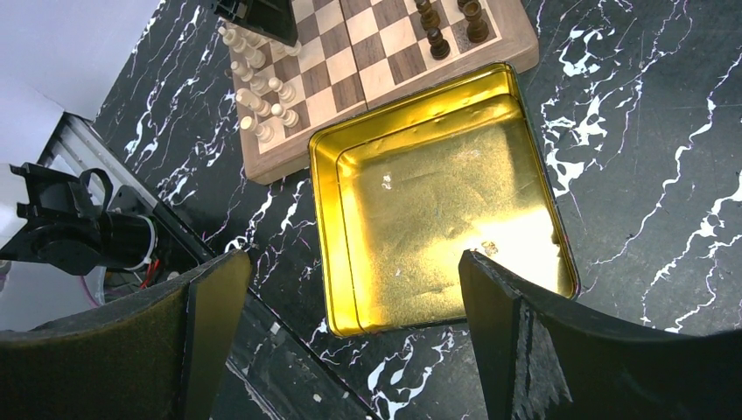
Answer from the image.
- range to the gold tin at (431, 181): 320 mm
- the board at (364, 63) approach depth from the gripper tips: 245 mm
- the gold tin offset from gripper (L/R): 60 mm right
- left/right shift for the board at (364, 63): 4 mm right
